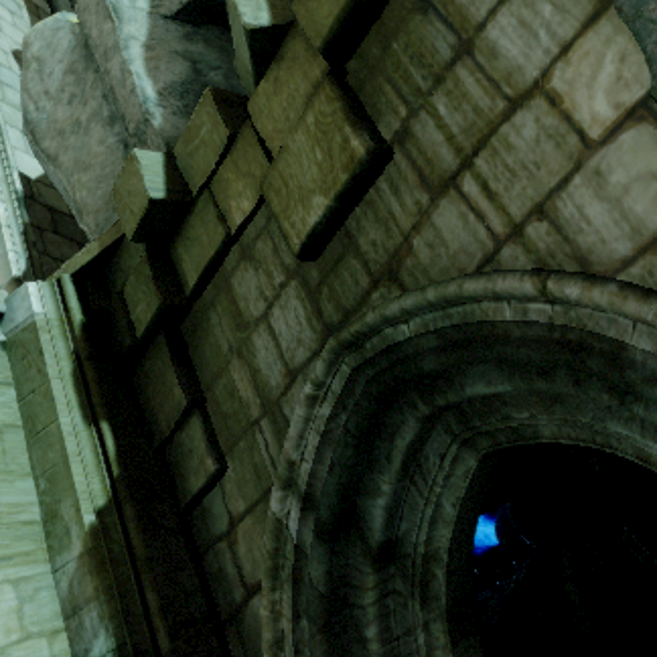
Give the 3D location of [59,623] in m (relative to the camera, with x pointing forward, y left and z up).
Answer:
(4.91, 1.71, -1.92)

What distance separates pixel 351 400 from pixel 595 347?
1736mm

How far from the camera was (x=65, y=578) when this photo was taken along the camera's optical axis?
197 inches

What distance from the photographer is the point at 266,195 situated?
14.6ft

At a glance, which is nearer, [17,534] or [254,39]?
[254,39]

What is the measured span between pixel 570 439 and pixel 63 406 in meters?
3.85

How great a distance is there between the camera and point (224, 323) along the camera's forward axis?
17.0ft

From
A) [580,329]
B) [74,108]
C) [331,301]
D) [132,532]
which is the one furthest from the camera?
[74,108]

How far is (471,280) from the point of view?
10.4 feet

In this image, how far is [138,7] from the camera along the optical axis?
20.4 feet

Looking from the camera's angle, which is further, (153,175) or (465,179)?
(153,175)

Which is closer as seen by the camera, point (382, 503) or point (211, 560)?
point (382, 503)

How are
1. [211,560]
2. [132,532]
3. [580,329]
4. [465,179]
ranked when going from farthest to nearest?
1. [211,560]
2. [132,532]
3. [465,179]
4. [580,329]

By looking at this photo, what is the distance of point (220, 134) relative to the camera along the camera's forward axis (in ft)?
16.2

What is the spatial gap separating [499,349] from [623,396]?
0.64m

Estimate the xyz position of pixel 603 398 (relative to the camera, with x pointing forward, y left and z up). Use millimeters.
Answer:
(3078, -1367, -347)

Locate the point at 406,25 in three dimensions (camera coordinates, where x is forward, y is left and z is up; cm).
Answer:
(361, -46, 177)

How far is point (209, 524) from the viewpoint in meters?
5.40

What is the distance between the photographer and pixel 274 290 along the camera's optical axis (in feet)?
15.3

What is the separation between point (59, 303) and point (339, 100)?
331 centimetres

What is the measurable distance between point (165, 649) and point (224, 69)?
4713 millimetres

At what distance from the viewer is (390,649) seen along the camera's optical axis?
14.8 feet

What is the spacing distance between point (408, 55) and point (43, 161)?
470cm
